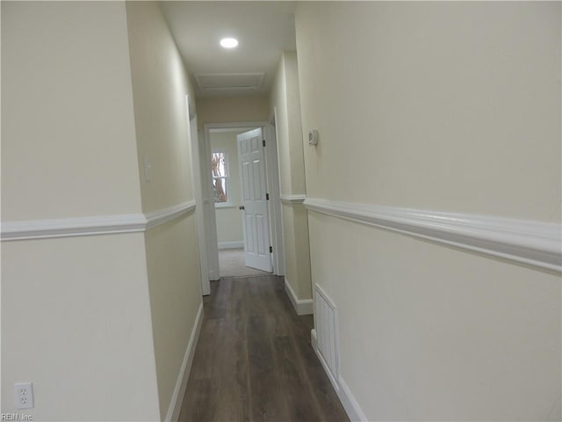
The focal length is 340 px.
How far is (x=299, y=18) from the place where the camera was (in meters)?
2.22

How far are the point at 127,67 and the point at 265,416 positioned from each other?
1.78 m

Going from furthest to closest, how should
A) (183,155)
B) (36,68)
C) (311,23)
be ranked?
(183,155), (311,23), (36,68)

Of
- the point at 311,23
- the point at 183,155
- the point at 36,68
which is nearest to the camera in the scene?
the point at 36,68

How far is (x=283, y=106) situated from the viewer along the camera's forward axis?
328cm

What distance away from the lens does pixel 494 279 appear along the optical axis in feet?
2.23

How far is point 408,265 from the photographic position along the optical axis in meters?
1.03

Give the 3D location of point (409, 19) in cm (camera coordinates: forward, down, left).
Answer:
(92, -52, -35)

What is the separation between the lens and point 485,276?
0.71m

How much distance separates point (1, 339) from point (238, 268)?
378 cm

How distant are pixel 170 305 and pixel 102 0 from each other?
145cm

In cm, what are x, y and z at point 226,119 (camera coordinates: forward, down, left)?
(437, -118, 69)

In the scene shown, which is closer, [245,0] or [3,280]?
[3,280]

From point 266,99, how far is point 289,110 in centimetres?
149

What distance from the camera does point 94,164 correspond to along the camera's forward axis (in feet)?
4.53

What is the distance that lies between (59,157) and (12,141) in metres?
0.18

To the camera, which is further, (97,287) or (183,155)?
(183,155)

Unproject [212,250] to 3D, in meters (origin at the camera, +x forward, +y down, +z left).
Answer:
(4.41, 0.51, 0.90)

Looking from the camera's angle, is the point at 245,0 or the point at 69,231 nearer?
the point at 69,231

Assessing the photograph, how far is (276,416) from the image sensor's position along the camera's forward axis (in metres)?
1.76

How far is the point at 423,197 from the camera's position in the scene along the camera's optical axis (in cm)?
93

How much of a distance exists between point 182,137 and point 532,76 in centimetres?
249

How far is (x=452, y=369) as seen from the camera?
0.85 metres
